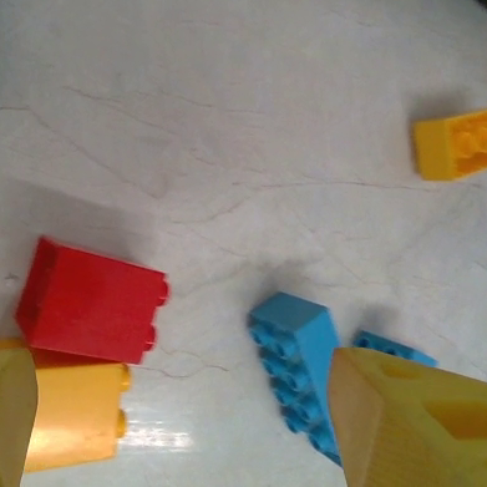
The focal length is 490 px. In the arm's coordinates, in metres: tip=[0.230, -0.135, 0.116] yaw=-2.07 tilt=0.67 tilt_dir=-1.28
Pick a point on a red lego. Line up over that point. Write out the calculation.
Red lego: at (89, 305)
Where the gripper would land: (74, 305)
Error right in the image ≈ 0.005 m
Error up in the image ≈ -0.001 m
Image right, in the arm's axes = (cos(yaw), sin(yaw)) = (cos(-2.07), sin(-2.07)) = (-0.479, -0.878)
Image up, in the arm's axes = (-sin(yaw), cos(yaw)) = (0.878, -0.479)
Move = error right × image right + error up × image up = 0.005 × (-0.479, -0.878) + (-0.001) × (0.878, -0.479) = (-0.003, -0.004) m
Target = tip + move = (0.230, -0.135) + (-0.003, -0.004) = (0.227, -0.139) m
Length of the move = √((-0.003)² + (-0.004)²) = 0.005 m
Lined up before the move (within 0.02 m)? 0.005 < 0.02, so yes
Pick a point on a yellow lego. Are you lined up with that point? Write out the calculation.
Yellow lego: at (462, 145)
Where the gripper would land: (74, 305)
Error right in the image ≈ 0.210 m
Error up in the image ≈ 0.058 m
Image right, in the arm's axes = (cos(yaw), sin(yaw)) = (cos(-2.07), sin(-2.07)) = (-0.479, -0.878)
Image up, in the arm's axes = (-sin(yaw), cos(yaw)) = (0.878, -0.479)
Move = error right × image right + error up × image up = 0.210 × (-0.479, -0.878) + 0.058 × (0.878, -0.479) = (-0.050, -0.212) m
Target = tip + move = (0.230, -0.135) + (-0.050, -0.212) = (0.180, -0.347) m
Length of the move = √((-0.050)² + (-0.212)²) = 0.218 m
Lined up (within 0.02 m)? 0.218 ≥ 0.02, so no
